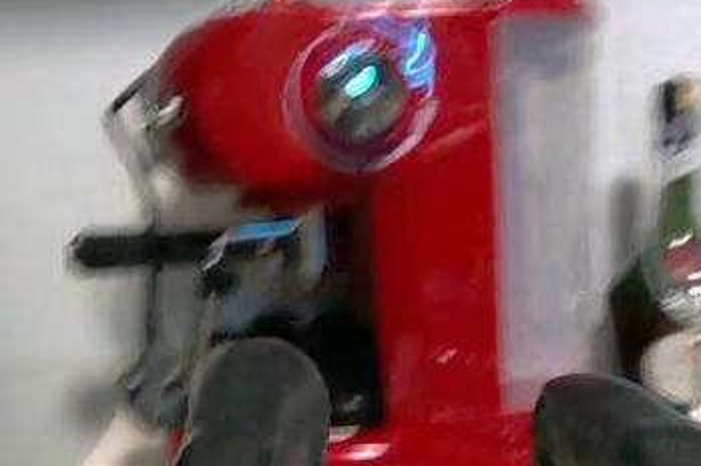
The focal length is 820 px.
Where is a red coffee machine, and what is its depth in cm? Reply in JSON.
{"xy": [396, 143], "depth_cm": 42.3}
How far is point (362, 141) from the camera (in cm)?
42.0
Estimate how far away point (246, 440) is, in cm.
7.5
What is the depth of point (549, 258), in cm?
45.3
